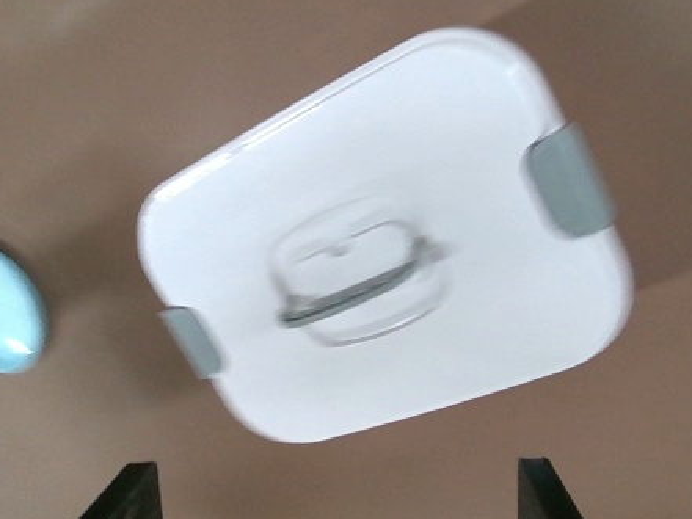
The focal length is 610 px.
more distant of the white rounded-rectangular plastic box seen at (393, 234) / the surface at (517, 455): The surface at (517, 455).
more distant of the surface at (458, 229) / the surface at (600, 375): The surface at (600, 375).
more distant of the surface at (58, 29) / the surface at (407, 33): The surface at (58, 29).
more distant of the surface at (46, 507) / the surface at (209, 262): The surface at (46, 507).
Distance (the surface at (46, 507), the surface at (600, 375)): 825 millimeters.
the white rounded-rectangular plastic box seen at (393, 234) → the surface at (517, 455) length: 334 millimeters.
